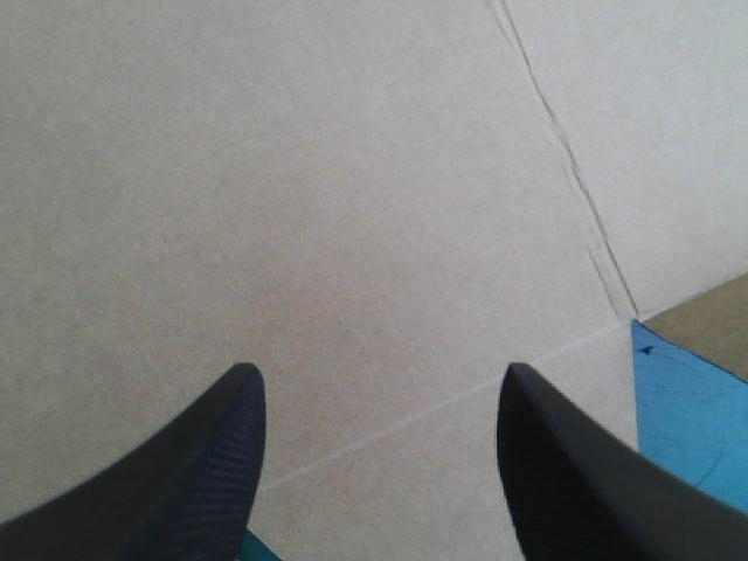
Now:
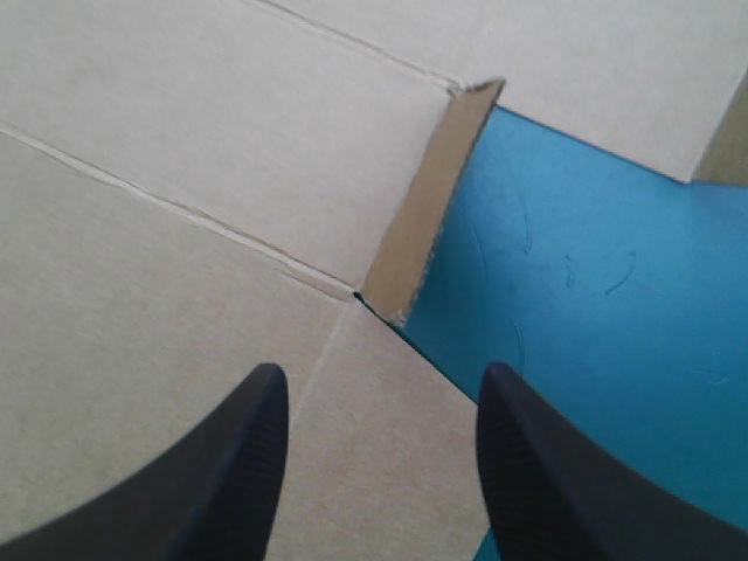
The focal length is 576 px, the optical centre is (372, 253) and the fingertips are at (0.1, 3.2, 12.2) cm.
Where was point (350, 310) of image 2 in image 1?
[617, 330]
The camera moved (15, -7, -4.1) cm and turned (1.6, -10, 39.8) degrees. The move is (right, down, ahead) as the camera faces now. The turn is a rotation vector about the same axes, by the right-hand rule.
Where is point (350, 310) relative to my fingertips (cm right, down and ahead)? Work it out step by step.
In image 1: (617, 330)
Lens distortion: small
Corrected for the turn = (617, 330) rotated by (-1.6, 10, -39.8) degrees = (736, 125)
Shift in x = 736 - 350 = 386 px
Pixels from centre = 736 - 372 = 364 px
Depth = (focal length * move right - pixels from centre * move ahead) / shift = (576 * 15 - 364 * (-4.1)) / 386 = (8640 - (-1492.4)) / 386 = 10132.4 / 386 = 26.2 cm
Right of the camera = (x - centre x) * depth / focal length = (350 - 372) * 26.2 / 576 = -1.0 cm
Down from the camera = (y - centre y) * depth / focal length = (310 - 253) * 26.2 / 576 = 2.6 cm
From the fingertips = (right, down, depth) - fingertips = (-1.0, 2.6, 26.2) - (0.1, 3.2, 12.2) = (-1.1, -0.6, 14.0) cm
Between the fingers? no
